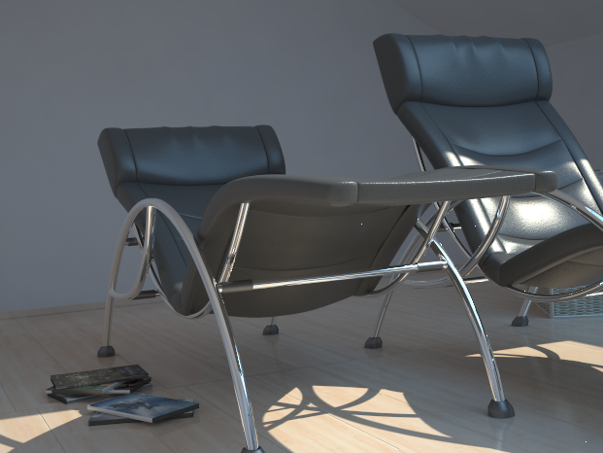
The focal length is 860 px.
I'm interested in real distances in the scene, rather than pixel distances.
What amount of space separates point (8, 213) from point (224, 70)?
5.22ft

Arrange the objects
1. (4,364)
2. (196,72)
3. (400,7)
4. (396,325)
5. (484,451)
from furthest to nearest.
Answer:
(400,7) → (196,72) → (396,325) → (4,364) → (484,451)

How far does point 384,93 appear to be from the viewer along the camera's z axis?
599cm

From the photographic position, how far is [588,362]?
305cm

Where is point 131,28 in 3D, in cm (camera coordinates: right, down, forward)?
(-102, -119, 525)

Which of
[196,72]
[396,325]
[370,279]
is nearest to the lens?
[370,279]

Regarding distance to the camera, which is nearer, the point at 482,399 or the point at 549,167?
the point at 482,399

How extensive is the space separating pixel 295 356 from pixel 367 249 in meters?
0.86

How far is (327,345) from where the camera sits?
3637 mm

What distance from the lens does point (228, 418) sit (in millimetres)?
2572

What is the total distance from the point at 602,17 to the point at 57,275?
3.55 meters

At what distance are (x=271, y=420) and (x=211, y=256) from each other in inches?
20.3

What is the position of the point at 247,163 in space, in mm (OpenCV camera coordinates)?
(-225, -260, 3603)

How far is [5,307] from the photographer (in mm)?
4982

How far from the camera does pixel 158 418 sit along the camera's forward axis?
254cm

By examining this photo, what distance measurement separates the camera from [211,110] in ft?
18.0

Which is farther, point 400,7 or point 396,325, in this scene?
point 400,7

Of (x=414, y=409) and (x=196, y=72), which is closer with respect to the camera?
(x=414, y=409)

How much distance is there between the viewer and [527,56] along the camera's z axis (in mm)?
3520

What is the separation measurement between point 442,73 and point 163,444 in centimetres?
180

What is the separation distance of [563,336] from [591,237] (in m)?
1.25

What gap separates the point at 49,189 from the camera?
507cm

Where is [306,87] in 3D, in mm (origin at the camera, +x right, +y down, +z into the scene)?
(34, -922, 5742)
